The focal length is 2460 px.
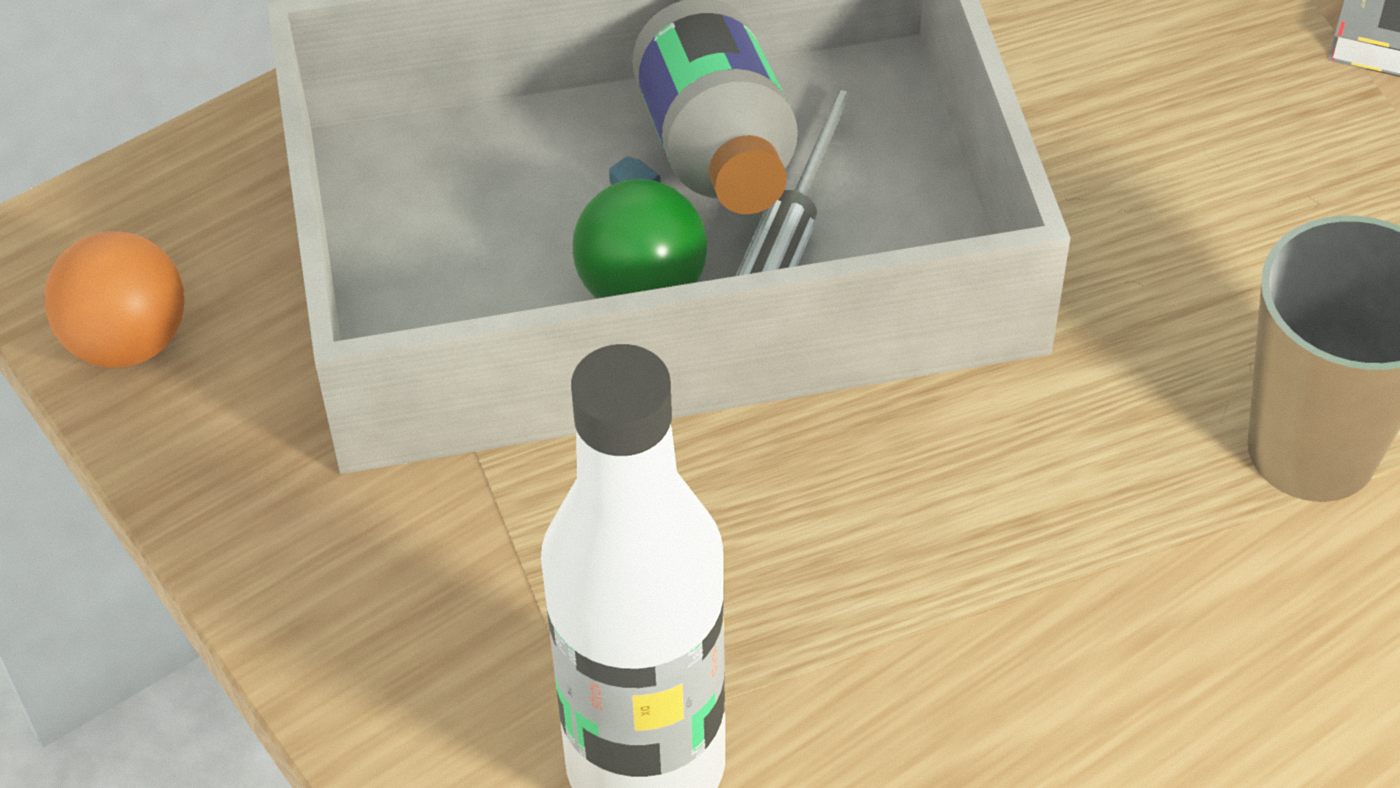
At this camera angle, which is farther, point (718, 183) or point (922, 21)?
point (922, 21)

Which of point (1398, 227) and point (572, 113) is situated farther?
point (572, 113)

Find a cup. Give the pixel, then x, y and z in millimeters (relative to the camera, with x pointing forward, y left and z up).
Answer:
[1313, 392], at (925, -230, 1)

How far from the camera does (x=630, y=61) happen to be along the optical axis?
1.122 m

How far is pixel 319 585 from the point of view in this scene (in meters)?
0.972

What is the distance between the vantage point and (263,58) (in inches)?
62.67

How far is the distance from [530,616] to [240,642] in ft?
0.370

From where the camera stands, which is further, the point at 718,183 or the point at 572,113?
the point at 572,113

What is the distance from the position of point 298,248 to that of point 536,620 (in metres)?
0.222

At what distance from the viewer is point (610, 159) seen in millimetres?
1101

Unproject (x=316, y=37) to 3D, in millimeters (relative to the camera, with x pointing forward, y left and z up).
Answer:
(1073, 167, 155)

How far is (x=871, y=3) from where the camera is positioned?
112.3 cm

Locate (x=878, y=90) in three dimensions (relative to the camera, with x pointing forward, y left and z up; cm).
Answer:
(112.5, -8.2, 13.9)

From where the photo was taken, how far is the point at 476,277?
41.78 inches

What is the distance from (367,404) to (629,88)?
235mm

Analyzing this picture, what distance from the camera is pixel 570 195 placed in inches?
42.87

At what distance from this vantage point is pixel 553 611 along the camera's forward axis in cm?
81.4

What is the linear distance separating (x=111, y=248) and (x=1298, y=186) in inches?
20.20
